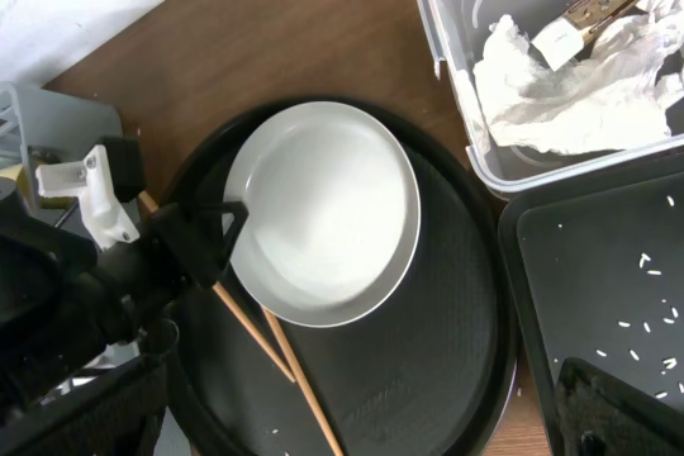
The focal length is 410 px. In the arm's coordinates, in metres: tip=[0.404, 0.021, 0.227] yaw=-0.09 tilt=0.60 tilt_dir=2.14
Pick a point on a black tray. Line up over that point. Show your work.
Black tray: at (580, 227)
Spot straight below the gripper: (479, 283)
Gap right in the picture ≈ 0.068 m
Gap up in the picture ≈ 0.041 m
Picture right, in the arm's axes = (cos(yaw), sin(yaw)) = (cos(-0.09), sin(-0.09)) = (0.996, -0.090)
Picture up, in the arm's axes = (-sin(yaw), cos(yaw)) = (0.090, 0.996)
Move = gap right · picture right + gap up · picture up = 0.068 · (0.996, -0.090) + 0.041 · (0.090, 0.996) = (0.071, 0.035) m
Target = tip + move = (0.404, 0.021) + (0.071, 0.035) = (0.475, 0.056) m
Distance to move = √(0.071² + 0.035²) = 0.079 m
Already lined up (within 0.02 m)? 0.079 ≥ 0.02, so no
